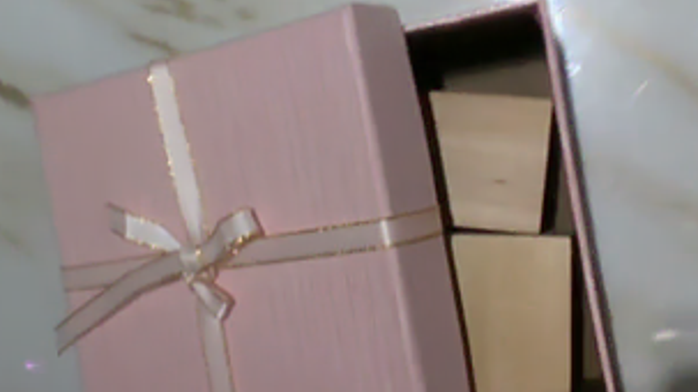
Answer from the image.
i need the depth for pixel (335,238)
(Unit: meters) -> 0.339 meters
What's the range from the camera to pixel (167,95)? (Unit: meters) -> 0.369 meters
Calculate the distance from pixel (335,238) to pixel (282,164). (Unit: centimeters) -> 3.1 centimeters
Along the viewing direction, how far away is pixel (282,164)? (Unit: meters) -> 0.347 meters
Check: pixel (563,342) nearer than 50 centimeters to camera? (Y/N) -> Y
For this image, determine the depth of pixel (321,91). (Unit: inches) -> 13.3 inches
